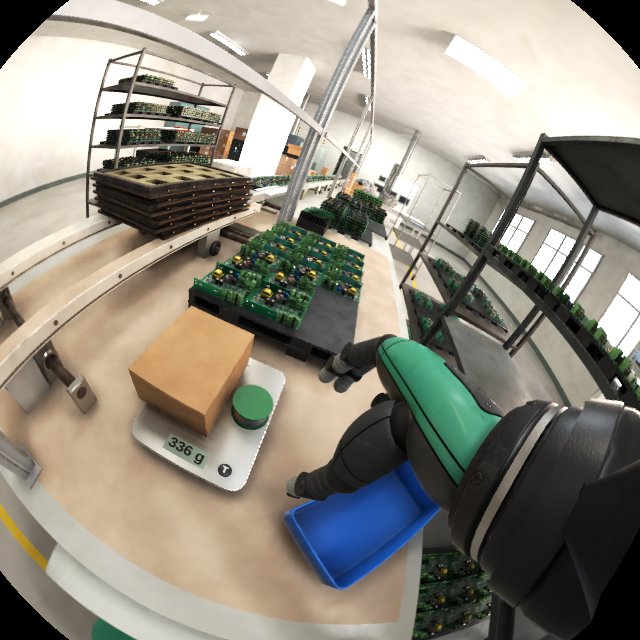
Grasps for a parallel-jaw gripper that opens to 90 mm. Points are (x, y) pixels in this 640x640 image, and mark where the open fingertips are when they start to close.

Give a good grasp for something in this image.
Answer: [[65, 414], [100, 378]]

